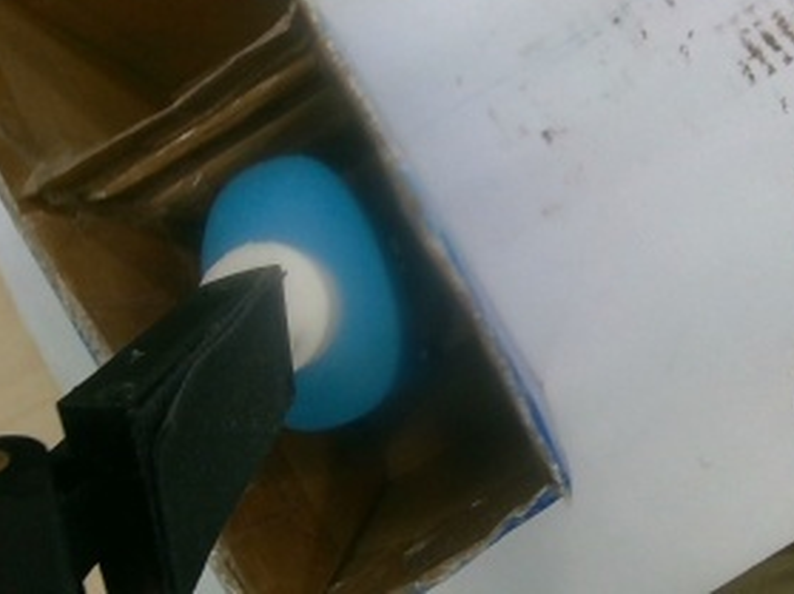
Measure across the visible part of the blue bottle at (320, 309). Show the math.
Real size ≈ 8.2 cm
Edge pixels: (242, 171), (377, 408)
Size in pixels = sqrt((377 - 242)^2 + (408 - 171)^2) = 273 px
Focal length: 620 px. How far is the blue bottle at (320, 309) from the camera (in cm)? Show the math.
Depth = focal length * real size / size in pixels = 620 * 8.2 / 273 = 18.6 cm
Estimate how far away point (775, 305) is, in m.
0.34
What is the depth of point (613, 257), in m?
0.34
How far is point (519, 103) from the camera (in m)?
0.34
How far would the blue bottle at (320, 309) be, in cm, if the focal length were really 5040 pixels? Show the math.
Depth = focal length * real size / size in pixels = 5040 * 8.2 / 273 = 151.4 cm
